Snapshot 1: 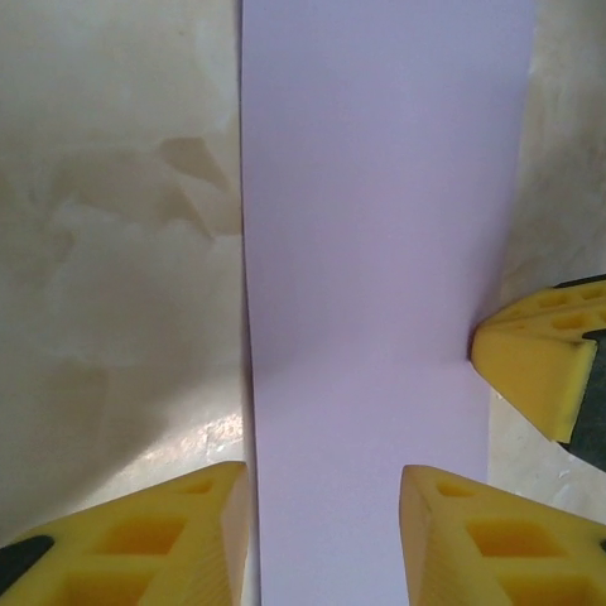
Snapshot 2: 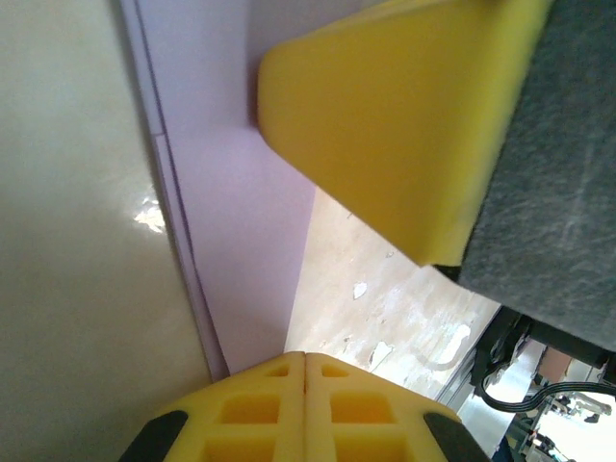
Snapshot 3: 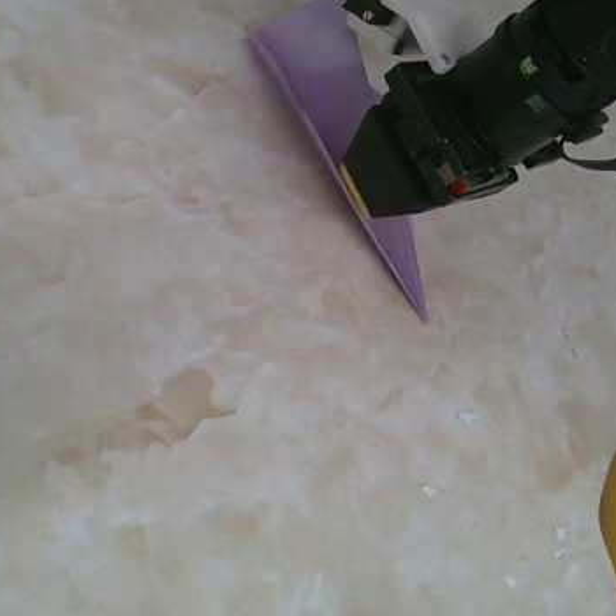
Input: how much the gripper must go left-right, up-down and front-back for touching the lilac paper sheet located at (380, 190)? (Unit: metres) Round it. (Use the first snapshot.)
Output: right by 0.01m, up by 0.04m, forward by 0.06m
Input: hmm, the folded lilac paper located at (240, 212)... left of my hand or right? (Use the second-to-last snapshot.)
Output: left
